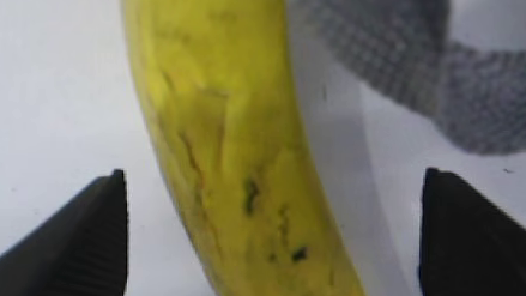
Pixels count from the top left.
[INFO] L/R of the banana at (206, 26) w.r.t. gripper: Left.
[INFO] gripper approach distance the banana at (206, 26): 10mm.
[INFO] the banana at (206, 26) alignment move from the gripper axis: Left 13mm; up 37mm.
